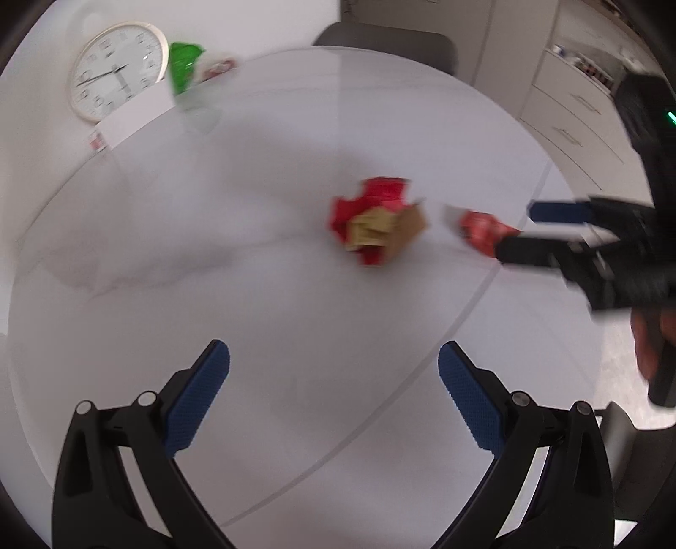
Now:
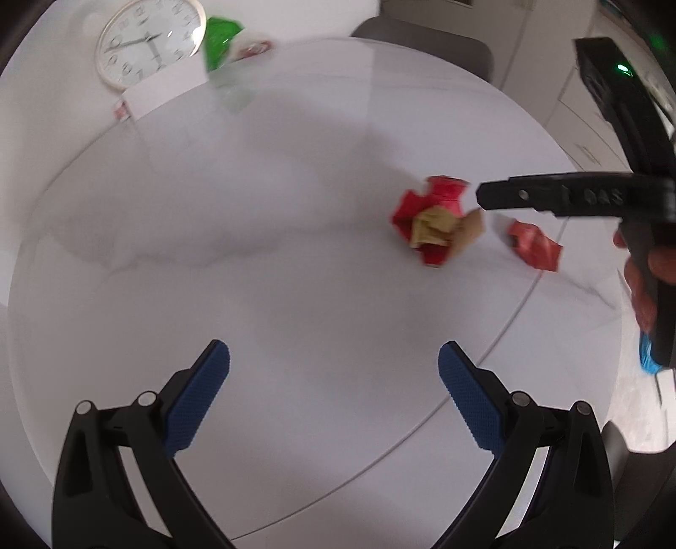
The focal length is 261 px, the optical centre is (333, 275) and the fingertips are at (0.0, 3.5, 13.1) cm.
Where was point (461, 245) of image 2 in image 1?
[401, 243]
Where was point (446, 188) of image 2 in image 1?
[385, 188]
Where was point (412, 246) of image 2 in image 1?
[349, 249]
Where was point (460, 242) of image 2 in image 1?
[398, 240]
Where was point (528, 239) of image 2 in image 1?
[481, 229]
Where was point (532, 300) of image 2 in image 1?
[492, 290]
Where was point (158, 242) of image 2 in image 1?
[134, 264]
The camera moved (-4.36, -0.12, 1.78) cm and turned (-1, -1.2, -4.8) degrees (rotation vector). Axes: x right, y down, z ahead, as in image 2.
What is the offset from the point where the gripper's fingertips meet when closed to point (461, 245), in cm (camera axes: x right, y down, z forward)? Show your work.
In image 1: (401, 243)
Lens distortion: too large to triangulate
Depth by eye ≈ 19.3 cm
Right of the camera ≈ 10.4 cm
Down from the camera ≈ -2.4 cm
Offset = (right, down, depth) − fingertips = (10.4, -2.4, 19.3) − (0.0, 3.5, 13.1) = (10.4, -5.9, 6.2) cm
Would closing now pinch that exact spot? no
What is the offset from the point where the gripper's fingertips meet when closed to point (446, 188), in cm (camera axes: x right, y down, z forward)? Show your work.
In image 1: (385, 188)
Lens distortion: too large to triangulate
Depth by eye ≈ 21.3 cm
Right of the camera ≈ 10.4 cm
Down from the camera ≈ -8.0 cm
Offset = (right, down, depth) − fingertips = (10.4, -8.0, 21.3) − (0.0, 3.5, 13.1) = (10.4, -11.5, 8.2) cm
Would closing now pinch that exact spot? no
